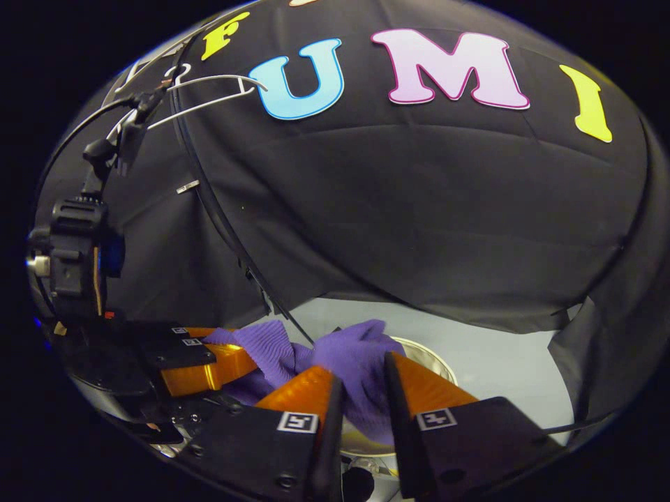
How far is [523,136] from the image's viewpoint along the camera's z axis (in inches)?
11.81

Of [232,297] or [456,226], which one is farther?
[232,297]

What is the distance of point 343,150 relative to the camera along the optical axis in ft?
1.802

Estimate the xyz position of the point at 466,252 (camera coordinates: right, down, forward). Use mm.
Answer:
(395, 4, 589)

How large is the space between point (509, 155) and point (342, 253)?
660 millimetres

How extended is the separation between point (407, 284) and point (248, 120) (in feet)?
2.840

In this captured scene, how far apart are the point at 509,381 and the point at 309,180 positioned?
3.362ft

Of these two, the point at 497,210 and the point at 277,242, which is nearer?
the point at 497,210

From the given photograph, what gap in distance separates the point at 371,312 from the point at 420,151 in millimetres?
775

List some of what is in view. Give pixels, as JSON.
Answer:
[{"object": "wire hanger", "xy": [241, 86]}]

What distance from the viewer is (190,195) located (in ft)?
2.540

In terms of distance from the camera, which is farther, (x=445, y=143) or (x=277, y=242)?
(x=277, y=242)

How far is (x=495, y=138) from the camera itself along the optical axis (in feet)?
1.132

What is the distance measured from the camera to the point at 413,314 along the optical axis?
85.5cm

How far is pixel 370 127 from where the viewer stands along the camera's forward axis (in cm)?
47.1

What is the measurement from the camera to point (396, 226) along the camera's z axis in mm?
645

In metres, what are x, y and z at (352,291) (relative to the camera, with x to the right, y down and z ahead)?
(0.082, 0.218, 1.031)

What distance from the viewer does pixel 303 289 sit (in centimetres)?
122.3
